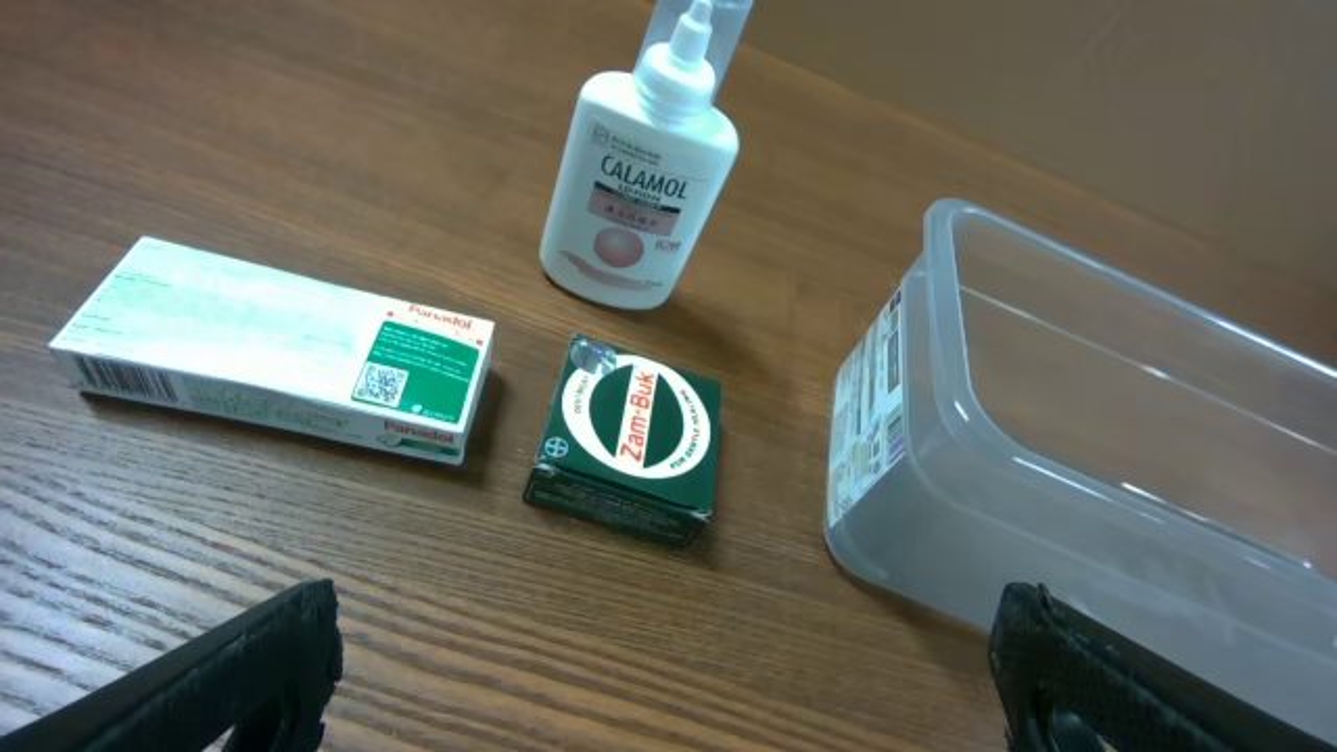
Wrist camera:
> Quick check: width of the white-and-green carton located at (x=205, y=333)?
[1] 0.072 m
[2] 0.102 m
[3] 0.051 m
[4] 0.144 m
3
> ok so the white-and-green carton located at (x=205, y=333) and the Calamol bottle, which one is further away from the camera in this shot
[1] the Calamol bottle
[2] the white-and-green carton
1
> I need the width of the small green Zam-Buk box.
[1] 0.090 m
[2] 0.060 m
2
